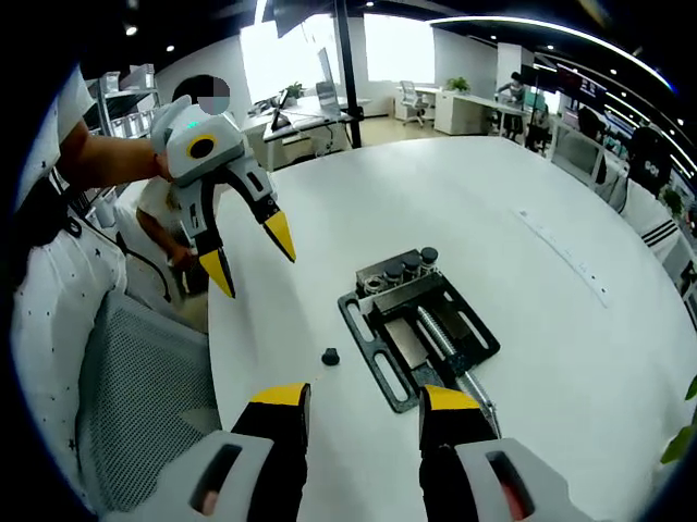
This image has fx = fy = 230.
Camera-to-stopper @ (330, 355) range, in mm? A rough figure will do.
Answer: About 225 millimetres
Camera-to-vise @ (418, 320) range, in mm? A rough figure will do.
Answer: About 228 millimetres
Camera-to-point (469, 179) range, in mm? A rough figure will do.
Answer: About 472 millimetres
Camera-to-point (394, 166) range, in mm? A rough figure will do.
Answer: About 530 millimetres
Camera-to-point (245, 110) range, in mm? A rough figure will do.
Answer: About 2831 millimetres
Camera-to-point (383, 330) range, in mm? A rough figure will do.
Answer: About 233 millimetres
